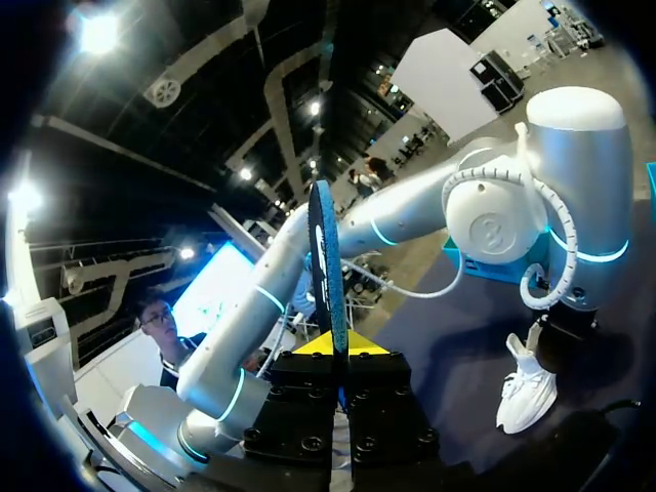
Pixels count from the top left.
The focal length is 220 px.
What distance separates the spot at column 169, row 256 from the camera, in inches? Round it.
Around 208 in.
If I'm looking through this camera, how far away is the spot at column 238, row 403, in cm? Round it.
About 27 cm.
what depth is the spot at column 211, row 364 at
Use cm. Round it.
Estimated at 28 cm.
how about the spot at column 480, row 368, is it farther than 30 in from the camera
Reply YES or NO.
NO
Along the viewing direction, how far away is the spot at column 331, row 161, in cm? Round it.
Approximately 738 cm.
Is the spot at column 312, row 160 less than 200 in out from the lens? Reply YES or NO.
NO
